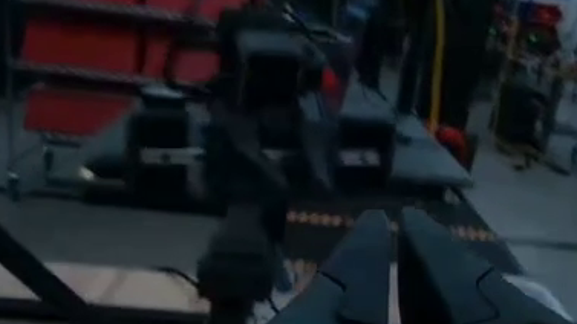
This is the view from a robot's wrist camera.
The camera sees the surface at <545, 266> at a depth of 2.29 m.
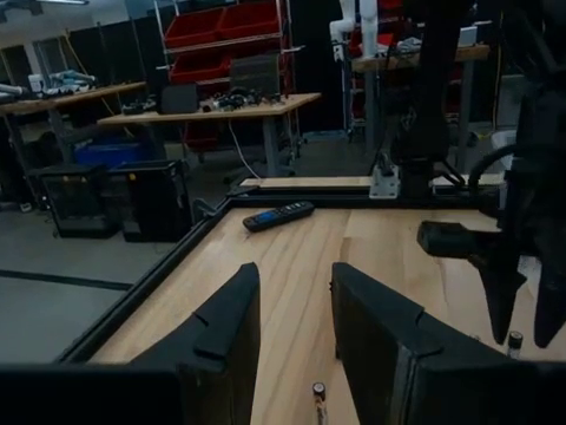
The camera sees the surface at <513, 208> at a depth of 0.31 m.
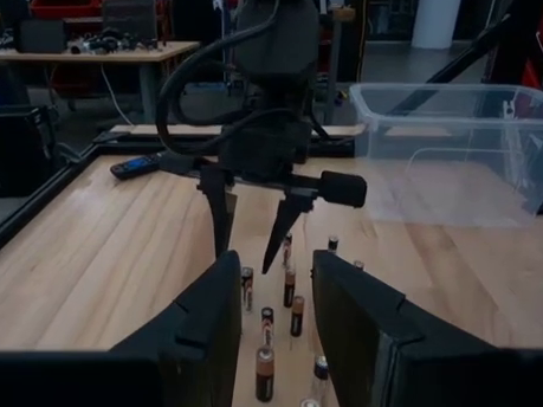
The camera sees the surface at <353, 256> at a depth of 0.47 m.
